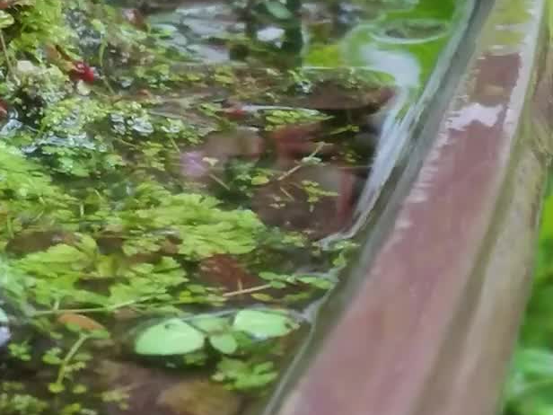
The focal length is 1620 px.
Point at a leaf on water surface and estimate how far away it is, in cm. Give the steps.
Location: (169, 339)
Opposite edges: (136, 342), (204, 336)
Apparent span = √((204 − 136)² + (342 − 336)²) = 68 px
Actual span ≈ 1.6 cm
Depth = focal length × actual span / apparent span = 1620 × 1.6 / 68 = 38.1 cm
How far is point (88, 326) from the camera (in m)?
0.39
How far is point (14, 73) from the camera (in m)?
0.48
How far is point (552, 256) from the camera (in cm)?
55.2
